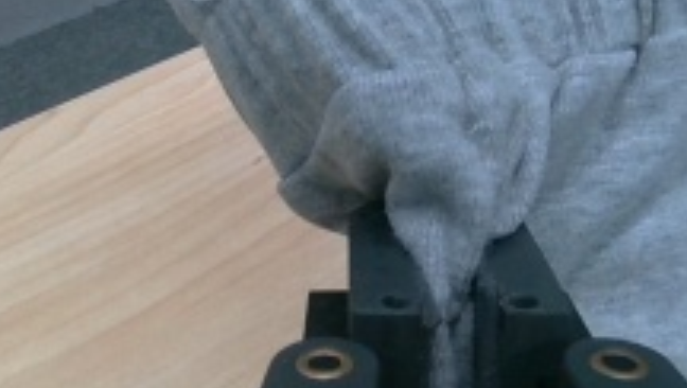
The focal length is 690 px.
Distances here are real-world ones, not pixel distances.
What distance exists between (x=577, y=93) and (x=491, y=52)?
0.053 ft

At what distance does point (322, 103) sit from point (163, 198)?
0.677ft

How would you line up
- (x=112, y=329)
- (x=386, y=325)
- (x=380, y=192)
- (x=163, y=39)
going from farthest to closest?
(x=163, y=39)
(x=112, y=329)
(x=380, y=192)
(x=386, y=325)

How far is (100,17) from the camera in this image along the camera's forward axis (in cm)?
133.0

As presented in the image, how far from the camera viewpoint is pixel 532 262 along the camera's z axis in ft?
0.287

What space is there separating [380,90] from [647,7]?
52 mm

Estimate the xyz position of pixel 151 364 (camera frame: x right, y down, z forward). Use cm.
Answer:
(-6.7, 6.0, 24.1)

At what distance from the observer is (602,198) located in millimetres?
109

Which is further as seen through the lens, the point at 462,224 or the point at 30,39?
the point at 30,39

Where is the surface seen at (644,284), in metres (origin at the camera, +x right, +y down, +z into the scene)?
(0.047, 0.014, 0.106)

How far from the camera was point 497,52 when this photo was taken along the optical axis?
0.321 ft

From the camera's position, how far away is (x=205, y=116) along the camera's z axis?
0.317m

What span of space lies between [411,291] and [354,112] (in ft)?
0.080

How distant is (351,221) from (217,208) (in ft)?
0.631

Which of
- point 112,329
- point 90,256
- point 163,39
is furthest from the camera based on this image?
point 163,39

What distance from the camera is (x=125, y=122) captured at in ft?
1.040

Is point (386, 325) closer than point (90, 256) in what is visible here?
Yes

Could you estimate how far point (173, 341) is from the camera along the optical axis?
9.67 inches

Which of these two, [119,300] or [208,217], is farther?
[208,217]

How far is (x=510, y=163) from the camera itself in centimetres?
9.5

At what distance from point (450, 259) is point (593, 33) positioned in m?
0.045

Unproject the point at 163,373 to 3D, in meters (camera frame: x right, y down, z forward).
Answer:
(-0.062, 0.062, 0.238)

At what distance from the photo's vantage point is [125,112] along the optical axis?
1.050 feet
